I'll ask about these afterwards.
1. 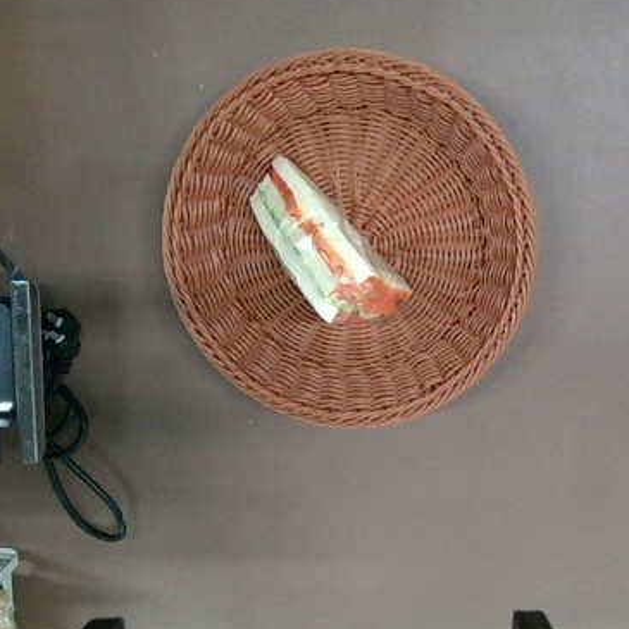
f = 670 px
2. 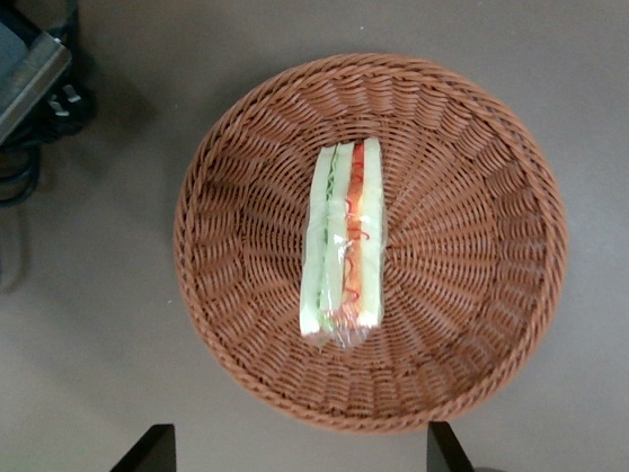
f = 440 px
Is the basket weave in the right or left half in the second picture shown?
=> right
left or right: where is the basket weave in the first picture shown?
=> right
